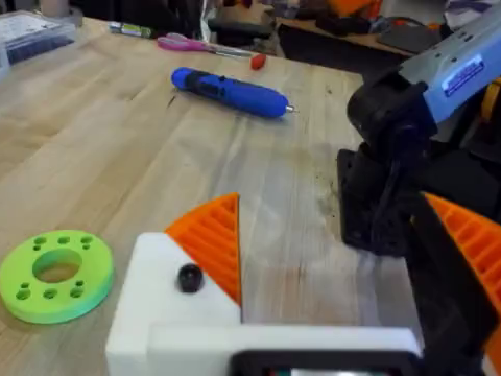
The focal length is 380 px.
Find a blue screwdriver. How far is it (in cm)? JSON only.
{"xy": [229, 92], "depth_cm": 62.3}
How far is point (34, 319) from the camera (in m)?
0.288
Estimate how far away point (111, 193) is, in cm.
42.8
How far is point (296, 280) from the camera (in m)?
0.369
